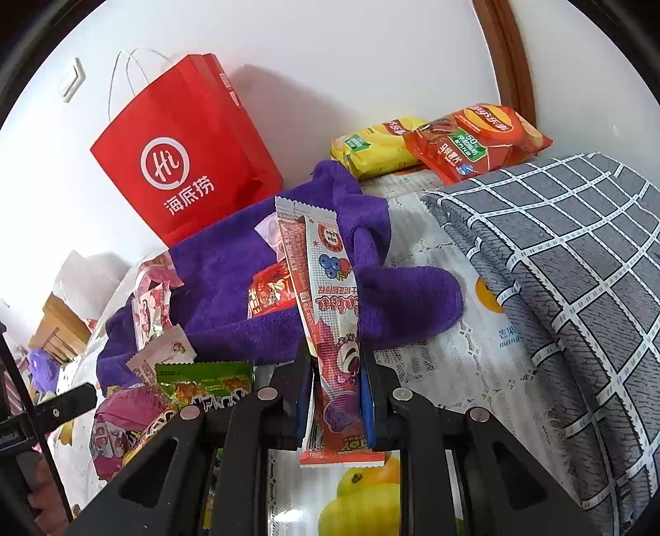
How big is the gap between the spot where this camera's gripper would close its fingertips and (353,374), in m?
0.036

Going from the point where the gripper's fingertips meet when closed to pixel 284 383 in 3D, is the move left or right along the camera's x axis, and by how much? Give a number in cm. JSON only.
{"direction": "left", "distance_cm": 1.9}

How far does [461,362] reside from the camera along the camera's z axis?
120mm

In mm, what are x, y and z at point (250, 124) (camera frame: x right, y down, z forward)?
(-137, -252, 337)

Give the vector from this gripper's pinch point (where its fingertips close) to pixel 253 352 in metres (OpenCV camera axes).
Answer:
(-0.055, 0.010, 0.028)

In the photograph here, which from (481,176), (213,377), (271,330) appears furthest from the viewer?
(481,176)

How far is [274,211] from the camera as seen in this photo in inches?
11.82

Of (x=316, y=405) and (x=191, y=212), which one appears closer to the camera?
(x=316, y=405)

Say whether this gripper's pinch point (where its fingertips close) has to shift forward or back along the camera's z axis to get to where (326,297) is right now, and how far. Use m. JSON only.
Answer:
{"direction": "back", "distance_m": 0.032}

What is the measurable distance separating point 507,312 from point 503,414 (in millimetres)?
59

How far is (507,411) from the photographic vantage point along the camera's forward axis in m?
0.091

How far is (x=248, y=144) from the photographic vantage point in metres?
0.311

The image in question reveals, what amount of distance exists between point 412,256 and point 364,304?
81 mm

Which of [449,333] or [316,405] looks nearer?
[316,405]

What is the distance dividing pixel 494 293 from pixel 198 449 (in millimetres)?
164

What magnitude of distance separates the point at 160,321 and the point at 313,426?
217 mm

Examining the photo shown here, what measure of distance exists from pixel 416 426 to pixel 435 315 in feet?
0.276

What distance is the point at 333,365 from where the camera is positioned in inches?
3.64

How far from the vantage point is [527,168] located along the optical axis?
0.176 metres

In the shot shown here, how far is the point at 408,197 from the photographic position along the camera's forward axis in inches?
9.95

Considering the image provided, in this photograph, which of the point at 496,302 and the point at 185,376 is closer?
the point at 185,376

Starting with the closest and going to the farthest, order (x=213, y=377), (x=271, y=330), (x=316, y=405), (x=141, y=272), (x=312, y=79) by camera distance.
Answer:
(x=316, y=405) < (x=213, y=377) < (x=271, y=330) < (x=141, y=272) < (x=312, y=79)

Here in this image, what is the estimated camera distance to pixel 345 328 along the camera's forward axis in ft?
0.320

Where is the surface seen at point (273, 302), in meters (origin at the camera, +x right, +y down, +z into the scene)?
(-0.044, 0.015, 0.179)

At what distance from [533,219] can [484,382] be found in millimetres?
112

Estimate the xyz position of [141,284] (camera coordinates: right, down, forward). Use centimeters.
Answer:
(-23.9, 0.4, 24.6)

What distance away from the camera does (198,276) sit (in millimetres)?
296
